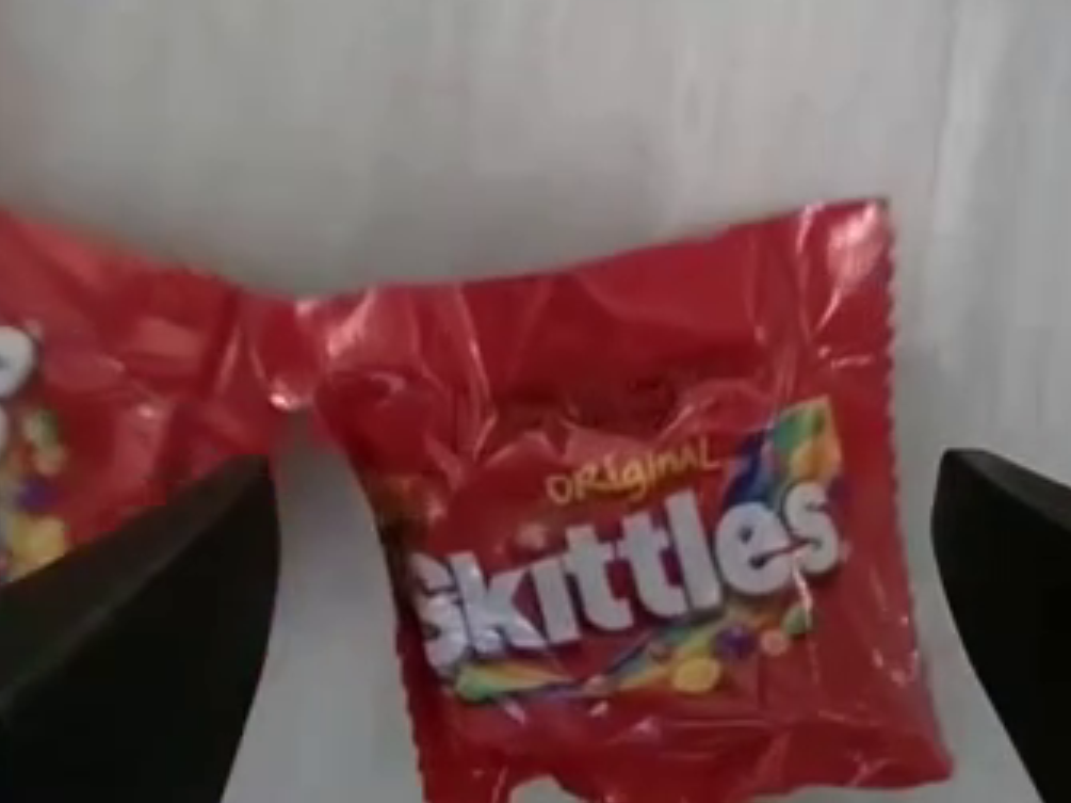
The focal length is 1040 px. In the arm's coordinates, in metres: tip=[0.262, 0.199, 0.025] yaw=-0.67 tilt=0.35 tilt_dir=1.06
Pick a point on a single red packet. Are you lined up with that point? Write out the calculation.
Single red packet: at (621, 532)
Spot straight below the gripper: (619, 508)
Error right in the picture: about 0.000 m
Error up in the picture: about -0.003 m
Picture right, in the arm's axes = (cos(yaw), sin(yaw)) = (cos(-0.67), sin(-0.67)) = (0.784, -0.621)
Picture up, in the arm's axes = (-sin(yaw), cos(yaw)) = (0.621, 0.784)
Move = error right * picture right + error up * picture up = 0.000 * (0.784, -0.621) + (-0.003) * (0.621, 0.784) = (-0.002, -0.002) m
Target = tip + move = (0.262, 0.199) + (-0.002, -0.002) = (0.260, 0.197) m
Distance to move = sqrt((-0.002)^2 + (-0.002)^2) = 0.003 m
Lined up (within 0.02 m)? 0.003 < 0.02, so yes
